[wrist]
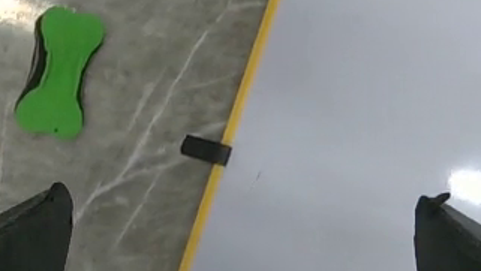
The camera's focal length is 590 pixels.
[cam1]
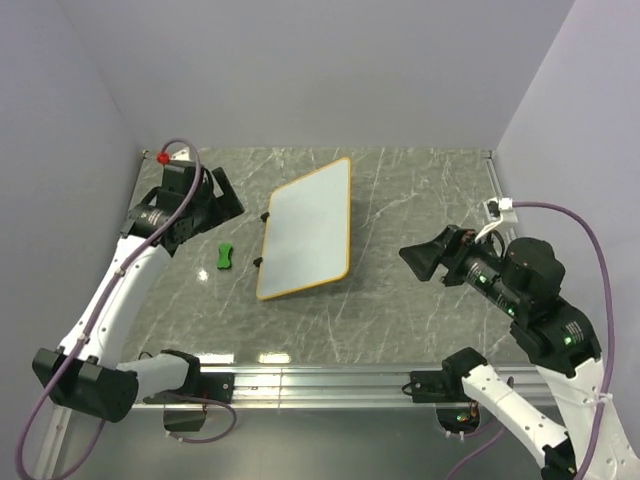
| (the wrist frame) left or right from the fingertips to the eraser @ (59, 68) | left |
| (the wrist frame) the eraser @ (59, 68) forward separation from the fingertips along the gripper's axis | 163 mm |
